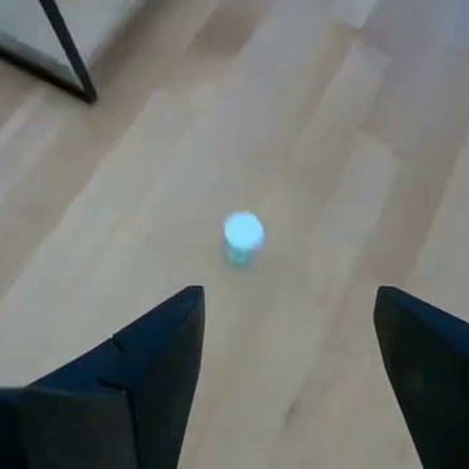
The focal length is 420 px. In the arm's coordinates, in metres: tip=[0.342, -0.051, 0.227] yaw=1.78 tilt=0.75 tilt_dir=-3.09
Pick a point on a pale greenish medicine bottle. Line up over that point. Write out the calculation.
Pale greenish medicine bottle: pixel (241, 227)
Where the gripper would land: (223, 376)
Gap right in the picture ≈ 0.006 m
Gap up in the picture ≈ 0.096 m
Picture right, in the arm's axes = (cos(yaw), sin(yaw)) = (cos(1.78), sin(1.78)) = (-0.208, 0.978)
Picture up, in the arm's axes = (-sin(yaw), cos(yaw)) = (-0.978, -0.208)
Move = gap right × picture right + gap up × picture up = 0.006 × (-0.208, 0.978) + 0.096 × (-0.978, -0.208) = (-0.095, -0.014) m
Target = tip + move = (0.342, -0.051) + (-0.095, -0.014) = (0.247, -0.065) m
Length of the move = √((-0.095)² + (-0.014)²) = 0.096 m
Lined up already (within 0.02 m)? 0.096 ≥ 0.02, so no
